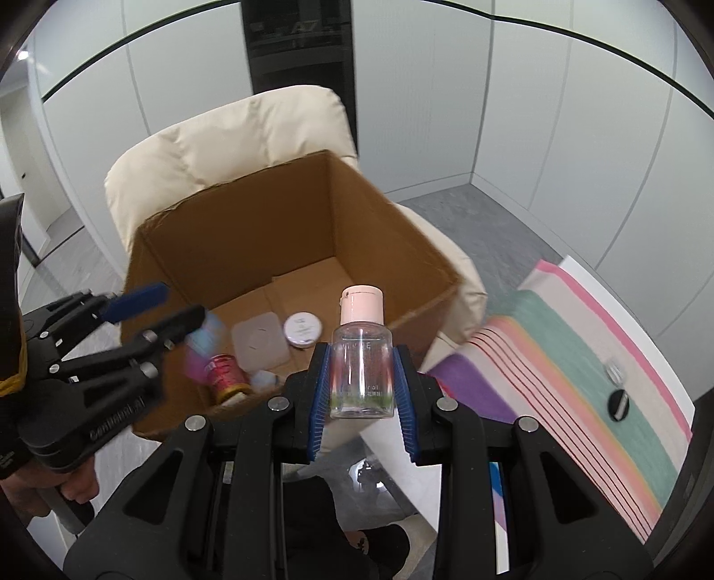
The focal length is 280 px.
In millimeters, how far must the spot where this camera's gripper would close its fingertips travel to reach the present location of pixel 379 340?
21

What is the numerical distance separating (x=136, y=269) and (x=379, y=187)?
1.139 m

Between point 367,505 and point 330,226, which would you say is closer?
point 330,226

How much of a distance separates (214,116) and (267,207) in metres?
0.261

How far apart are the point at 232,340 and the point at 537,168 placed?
1.362 meters

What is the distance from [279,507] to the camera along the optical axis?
0.045 m

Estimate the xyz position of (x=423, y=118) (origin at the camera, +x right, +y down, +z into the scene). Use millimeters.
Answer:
(294, -725, 1054)

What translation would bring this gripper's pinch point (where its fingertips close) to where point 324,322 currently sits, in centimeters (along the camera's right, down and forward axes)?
(-5.4, 2.8, 29.8)

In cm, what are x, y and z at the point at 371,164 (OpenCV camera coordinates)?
(6.1, -50.8, 112.4)

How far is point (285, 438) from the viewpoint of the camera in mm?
68

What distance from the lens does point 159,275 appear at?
0.315m

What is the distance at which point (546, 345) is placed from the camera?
33.8 centimetres

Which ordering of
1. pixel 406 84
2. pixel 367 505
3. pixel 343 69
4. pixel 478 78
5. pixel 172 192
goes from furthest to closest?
pixel 478 78 → pixel 406 84 → pixel 343 69 → pixel 367 505 → pixel 172 192

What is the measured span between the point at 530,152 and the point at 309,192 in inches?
46.51

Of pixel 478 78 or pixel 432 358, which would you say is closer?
pixel 432 358

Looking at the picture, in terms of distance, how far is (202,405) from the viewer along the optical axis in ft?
0.950

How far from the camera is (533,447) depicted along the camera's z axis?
0.175 feet

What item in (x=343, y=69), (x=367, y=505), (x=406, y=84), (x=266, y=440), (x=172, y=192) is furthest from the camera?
(x=406, y=84)

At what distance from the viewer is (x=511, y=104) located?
0.961 metres

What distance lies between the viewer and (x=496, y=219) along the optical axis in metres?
1.255

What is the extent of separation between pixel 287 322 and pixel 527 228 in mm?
1314

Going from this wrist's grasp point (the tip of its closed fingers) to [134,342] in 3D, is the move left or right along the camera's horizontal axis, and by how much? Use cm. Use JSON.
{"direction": "left", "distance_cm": 11.4}

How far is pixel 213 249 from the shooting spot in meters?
0.365

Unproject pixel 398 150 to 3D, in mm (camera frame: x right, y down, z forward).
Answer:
(183, -587, 1128)

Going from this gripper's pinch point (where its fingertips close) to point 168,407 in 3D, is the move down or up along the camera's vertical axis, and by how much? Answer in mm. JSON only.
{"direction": "down", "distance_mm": 87}

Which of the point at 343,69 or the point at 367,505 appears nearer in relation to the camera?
the point at 367,505

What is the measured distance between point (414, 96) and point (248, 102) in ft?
2.662
